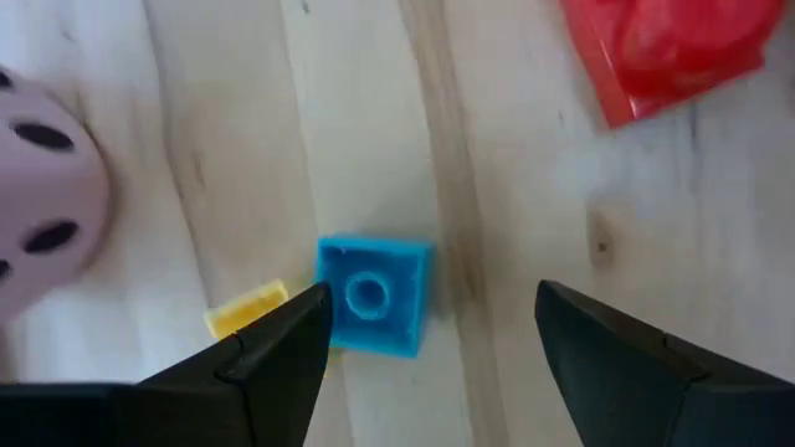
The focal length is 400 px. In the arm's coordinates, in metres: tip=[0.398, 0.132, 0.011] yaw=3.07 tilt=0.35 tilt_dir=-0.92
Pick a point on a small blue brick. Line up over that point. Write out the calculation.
Small blue brick: pixel (370, 296)
Where the gripper would land: (449, 278)
Offset right in the image ~ -0.021 m
Offset up in the image ~ -0.002 m
Image right, in the arm's axes = (cos(yaw), sin(yaw)) = (cos(3.07), sin(3.07)) = (-0.997, 0.072)
Image up, in the arm's axes = (-sin(yaw), cos(yaw)) = (-0.072, -0.997)
Move = offset right * image right + offset up * image up = -0.021 * (-0.997, 0.072) + (-0.002) * (-0.072, -0.997) = (0.021, 0.000) m
Target = tip + move = (0.398, 0.132) + (0.021, 0.000) = (0.419, 0.132) m
Distance to move = sqrt(0.021**2 + 0.000**2) = 0.021 m
Lined up already (within 0.02 m)? 0.021 >= 0.02, so no
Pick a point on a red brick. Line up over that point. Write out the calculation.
Red brick: pixel (657, 50)
Where the gripper would land: (449, 278)
Offset right in the image ~ 0.052 m
Offset up in the image ~ 0.061 m
Image right, in the arm's axes = (cos(yaw), sin(yaw)) = (cos(3.07), sin(3.07)) = (-0.997, 0.072)
Image up, in the arm's axes = (-sin(yaw), cos(yaw)) = (-0.072, -0.997)
Move = offset right * image right + offset up * image up = 0.052 * (-0.997, 0.072) + 0.061 * (-0.072, -0.997) = (-0.056, -0.057) m
Target = tip + move = (0.398, 0.132) + (-0.056, -0.057) = (0.342, 0.075) m
Distance to move = sqrt((-0.056)**2 + (-0.057)**2) = 0.080 m
Lined up already (within 0.02 m)? 0.080 >= 0.02, so no
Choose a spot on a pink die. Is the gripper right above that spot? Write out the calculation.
Pink die: pixel (45, 212)
Where the gripper would land: (449, 278)
Offset right in the image ~ -0.129 m
Offset up in the image ~ 0.023 m
Image right, in the arm's axes = (cos(yaw), sin(yaw)) = (cos(3.07), sin(3.07)) = (-0.997, 0.072)
Image up, in the arm's axes = (-sin(yaw), cos(yaw)) = (-0.072, -0.997)
Move = offset right * image right + offset up * image up = -0.129 * (-0.997, 0.072) + 0.023 * (-0.072, -0.997) = (0.127, -0.032) m
Target = tip + move = (0.398, 0.132) + (0.127, -0.032) = (0.525, 0.100) m
Distance to move = sqrt(0.127**2 + (-0.032)**2) = 0.131 m
Lined up (within 0.02 m)? 0.131 >= 0.02, so no
